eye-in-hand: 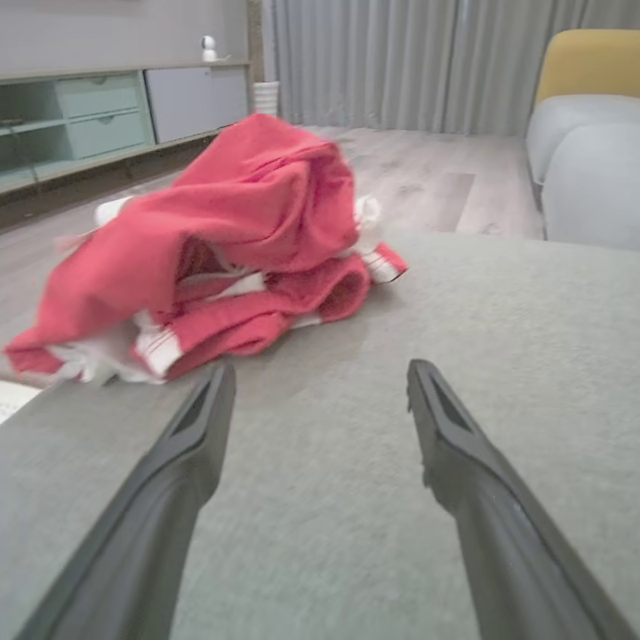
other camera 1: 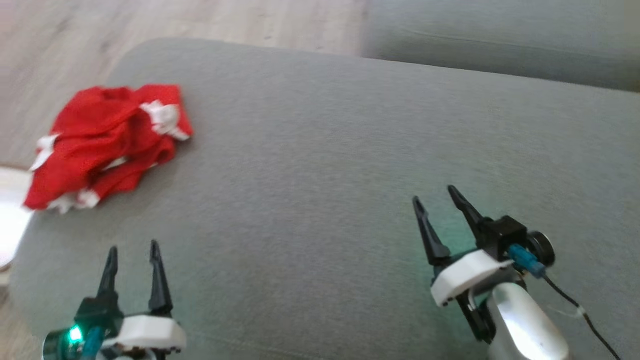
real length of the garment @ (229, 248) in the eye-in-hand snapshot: 21.9cm
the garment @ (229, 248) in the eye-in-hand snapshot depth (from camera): 24.2cm
